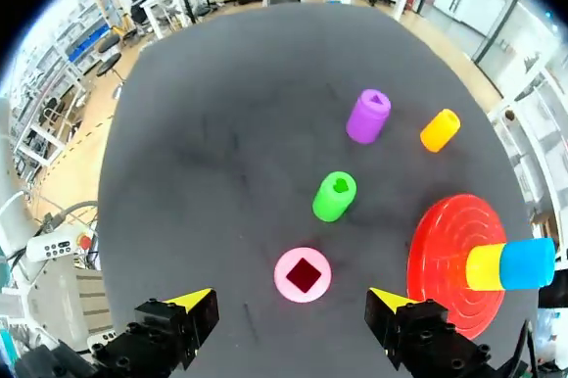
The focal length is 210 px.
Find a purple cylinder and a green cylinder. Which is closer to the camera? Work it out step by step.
Purple cylinder: at (372, 109), depth ~ 15.8 cm
Green cylinder: at (335, 196), depth ~ 13.6 cm
Depths: 13.6 < 15.8
Closer: green cylinder
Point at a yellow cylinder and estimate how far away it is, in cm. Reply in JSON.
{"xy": [444, 125], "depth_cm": 16.9}
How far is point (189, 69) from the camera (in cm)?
23.4
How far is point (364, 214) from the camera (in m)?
0.187
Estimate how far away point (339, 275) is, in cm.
17.6
